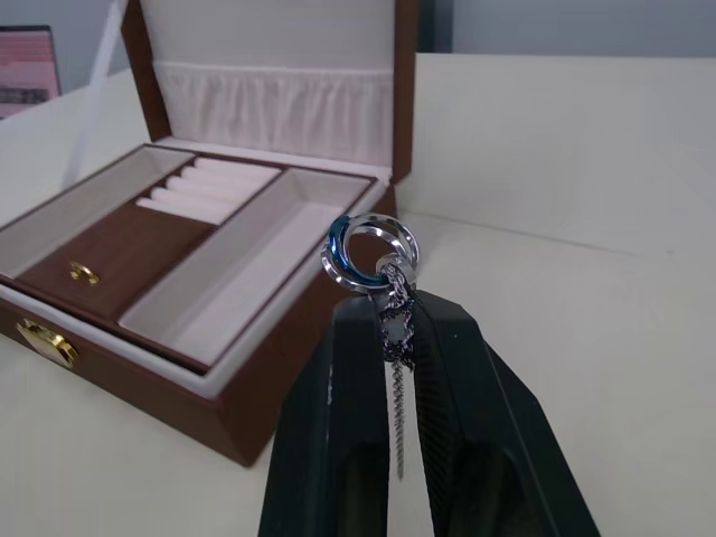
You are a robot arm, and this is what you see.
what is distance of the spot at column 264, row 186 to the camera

around 28.0 centimetres

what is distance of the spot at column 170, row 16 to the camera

around 32.1 centimetres

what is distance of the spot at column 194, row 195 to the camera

around 29.0 centimetres

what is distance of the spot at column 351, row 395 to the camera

around 6.2 centimetres

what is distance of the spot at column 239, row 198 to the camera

around 28.1 centimetres

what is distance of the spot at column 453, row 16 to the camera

around 81.3 centimetres

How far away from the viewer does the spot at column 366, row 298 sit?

around 8.6 centimetres

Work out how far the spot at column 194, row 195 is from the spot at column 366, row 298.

around 23.8 centimetres

